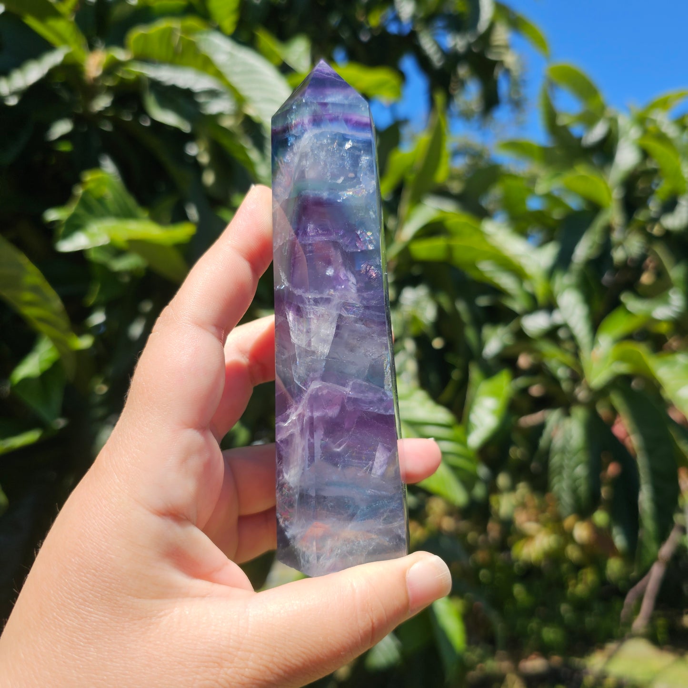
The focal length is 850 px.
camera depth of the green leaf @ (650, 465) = 94.7cm
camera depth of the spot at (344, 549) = 59.4cm
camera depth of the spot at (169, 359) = 57.5cm
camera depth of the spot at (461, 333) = 98.2cm
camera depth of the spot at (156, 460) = 55.5cm
